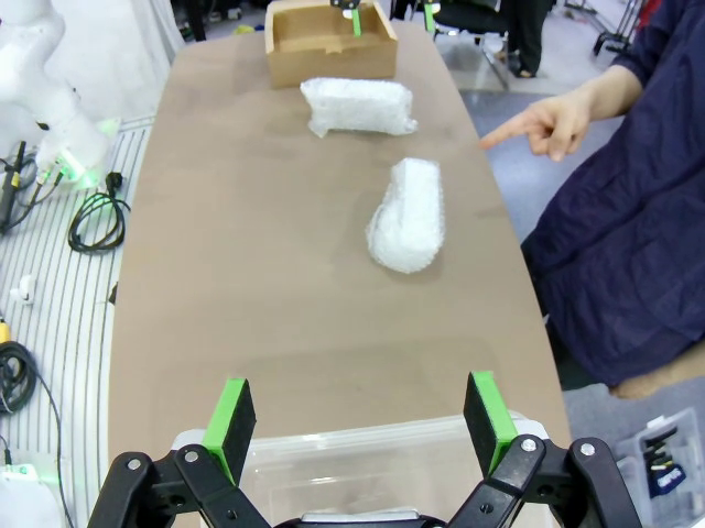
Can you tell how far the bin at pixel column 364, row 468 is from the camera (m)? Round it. 0.43 meters
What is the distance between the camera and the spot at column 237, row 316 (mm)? 508 millimeters
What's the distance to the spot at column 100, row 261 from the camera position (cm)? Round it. 70 centimeters
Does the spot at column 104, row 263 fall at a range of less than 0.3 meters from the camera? Nope
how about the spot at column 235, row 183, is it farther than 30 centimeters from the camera Yep
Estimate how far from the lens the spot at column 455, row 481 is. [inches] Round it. 16 inches
